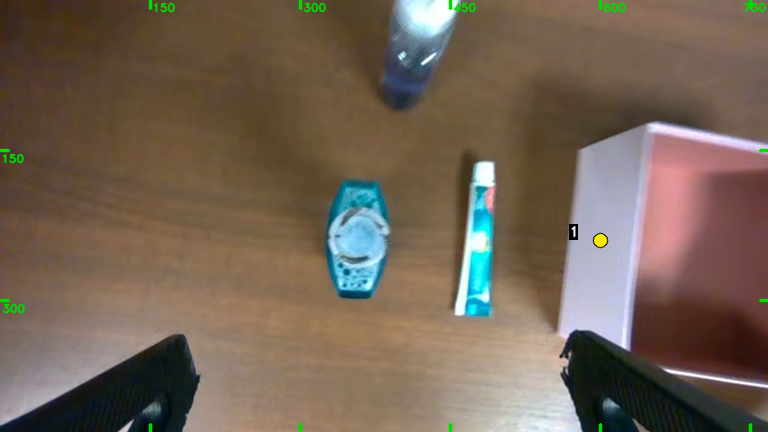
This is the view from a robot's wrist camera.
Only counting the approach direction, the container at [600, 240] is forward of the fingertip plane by 225 millimetres.
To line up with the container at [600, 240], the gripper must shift right.
